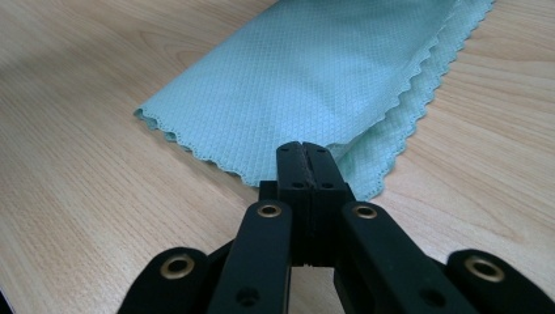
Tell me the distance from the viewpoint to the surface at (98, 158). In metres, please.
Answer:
Approx. 0.141 metres
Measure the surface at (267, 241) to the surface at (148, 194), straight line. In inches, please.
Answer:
Approx. 3.4 inches
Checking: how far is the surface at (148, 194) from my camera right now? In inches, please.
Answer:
Approx. 5.0 inches
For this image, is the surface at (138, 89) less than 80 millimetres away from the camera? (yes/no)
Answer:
No
